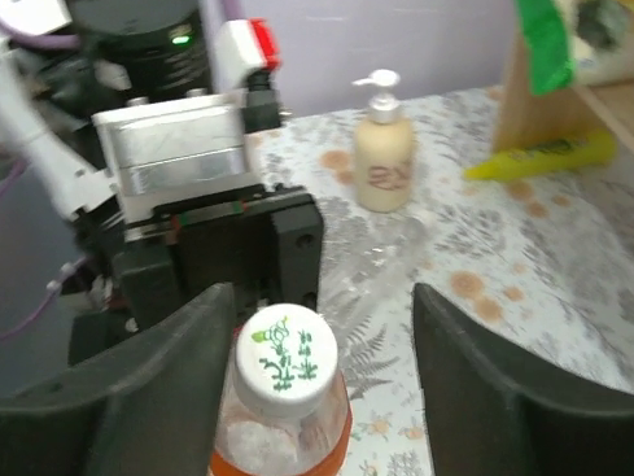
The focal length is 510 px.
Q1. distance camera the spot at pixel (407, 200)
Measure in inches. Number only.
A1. 27.0

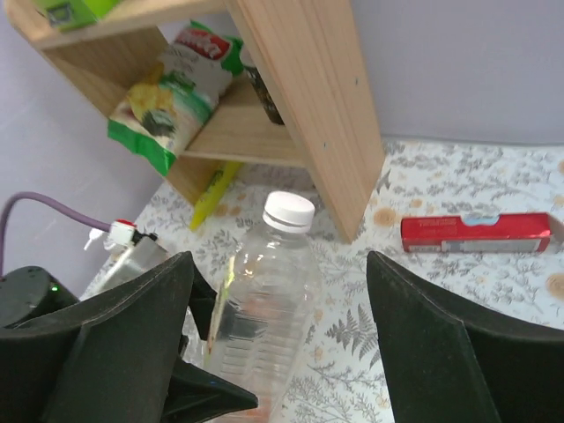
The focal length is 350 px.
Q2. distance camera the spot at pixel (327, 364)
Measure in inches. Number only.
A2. 19.8

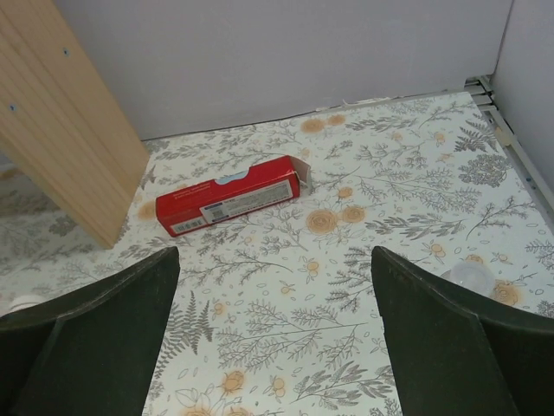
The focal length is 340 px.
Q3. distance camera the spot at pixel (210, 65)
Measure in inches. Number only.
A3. 21.9

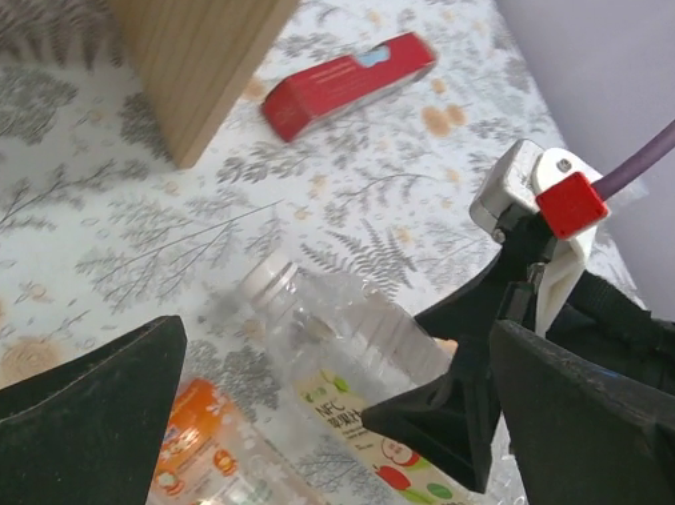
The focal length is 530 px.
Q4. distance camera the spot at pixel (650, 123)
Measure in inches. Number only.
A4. 27.0

